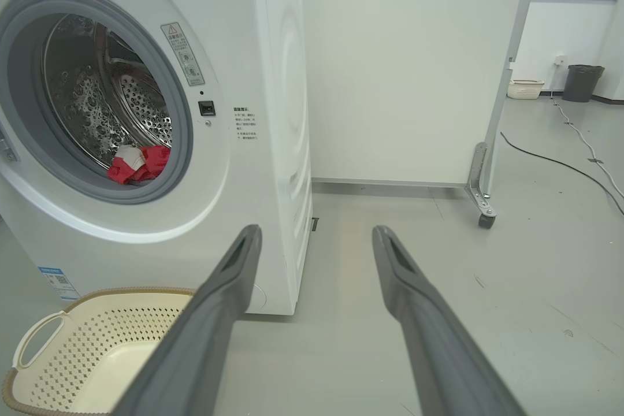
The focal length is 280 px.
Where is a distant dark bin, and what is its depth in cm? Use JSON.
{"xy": [582, 82], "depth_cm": 236.5}
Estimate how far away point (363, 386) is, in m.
0.500
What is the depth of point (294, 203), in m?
0.597
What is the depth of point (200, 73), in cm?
38.0
